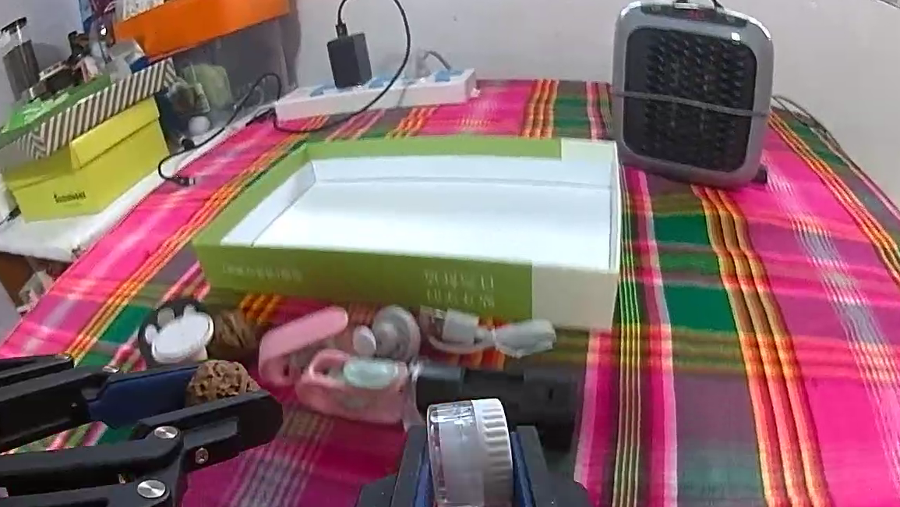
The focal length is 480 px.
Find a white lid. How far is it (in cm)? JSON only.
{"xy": [492, 454], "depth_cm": 10.4}
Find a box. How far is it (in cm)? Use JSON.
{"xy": [391, 269], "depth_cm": 22.2}
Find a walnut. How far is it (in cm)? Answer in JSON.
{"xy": [218, 381], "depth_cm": 14.7}
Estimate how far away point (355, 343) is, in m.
0.198
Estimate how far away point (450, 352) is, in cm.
21.8
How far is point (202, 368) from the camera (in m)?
0.149
